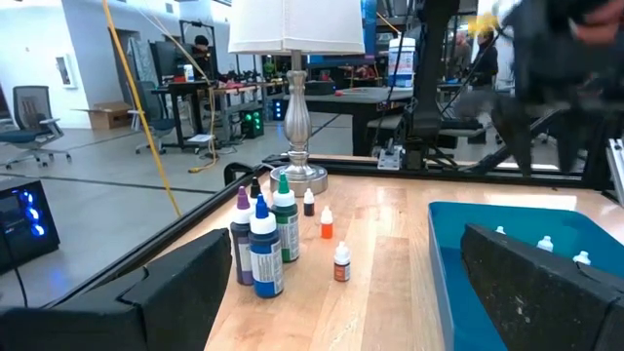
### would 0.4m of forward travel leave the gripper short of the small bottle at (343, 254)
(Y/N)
N.

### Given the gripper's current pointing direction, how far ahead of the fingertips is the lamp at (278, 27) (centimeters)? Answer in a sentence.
Only counting the approach direction, the lamp at (278, 27) is forward of the fingertip plane by 42.3cm.

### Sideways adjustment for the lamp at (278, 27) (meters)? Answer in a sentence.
The sideways correction needed to align the end effector with the lamp at (278, 27) is 0.066m to the left.

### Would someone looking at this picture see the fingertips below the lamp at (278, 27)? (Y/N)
Y.

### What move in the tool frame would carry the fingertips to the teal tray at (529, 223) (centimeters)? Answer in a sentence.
In the end effector's own frame, reaching the teal tray at (529, 223) takes a move of 26.2cm to the right, 13.4cm down and 25.8cm forward.

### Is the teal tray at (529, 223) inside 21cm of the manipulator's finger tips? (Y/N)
N.

